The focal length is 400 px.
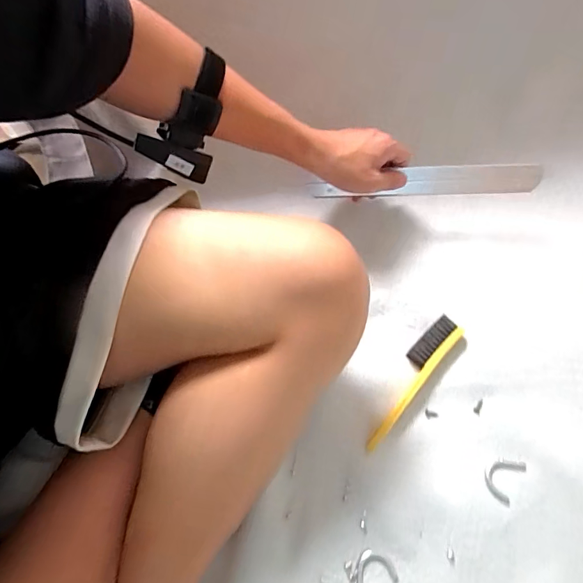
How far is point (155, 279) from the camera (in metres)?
0.322

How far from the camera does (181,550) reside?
32.6 cm

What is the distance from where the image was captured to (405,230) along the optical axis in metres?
0.504

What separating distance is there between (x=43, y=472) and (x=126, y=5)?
16.00 inches

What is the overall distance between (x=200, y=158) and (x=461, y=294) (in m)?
0.335

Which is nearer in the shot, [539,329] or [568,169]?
[539,329]

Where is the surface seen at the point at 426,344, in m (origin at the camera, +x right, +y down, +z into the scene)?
(0.151, 0.060, 0.452)

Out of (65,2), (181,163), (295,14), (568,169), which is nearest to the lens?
(65,2)

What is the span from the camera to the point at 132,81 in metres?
0.324

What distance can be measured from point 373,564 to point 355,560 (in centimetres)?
1.7

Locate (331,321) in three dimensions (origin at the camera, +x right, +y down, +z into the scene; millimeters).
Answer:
(30, 22, 305)

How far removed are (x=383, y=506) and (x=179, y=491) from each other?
19.9cm

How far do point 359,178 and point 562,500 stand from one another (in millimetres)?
387

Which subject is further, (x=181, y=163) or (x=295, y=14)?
(x=295, y=14)

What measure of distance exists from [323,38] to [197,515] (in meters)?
0.488

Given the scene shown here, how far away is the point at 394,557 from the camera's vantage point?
0.384m

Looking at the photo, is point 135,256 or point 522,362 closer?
point 135,256

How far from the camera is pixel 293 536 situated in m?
0.385

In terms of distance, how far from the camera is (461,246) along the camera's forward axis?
507mm

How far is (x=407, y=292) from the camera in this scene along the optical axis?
483mm

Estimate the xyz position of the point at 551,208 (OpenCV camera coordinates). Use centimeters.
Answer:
(33.9, -10.9, 52.7)

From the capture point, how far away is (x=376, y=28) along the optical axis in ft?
1.463

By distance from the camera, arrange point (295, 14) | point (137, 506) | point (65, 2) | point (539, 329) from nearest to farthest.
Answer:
point (65, 2) < point (137, 506) < point (295, 14) < point (539, 329)
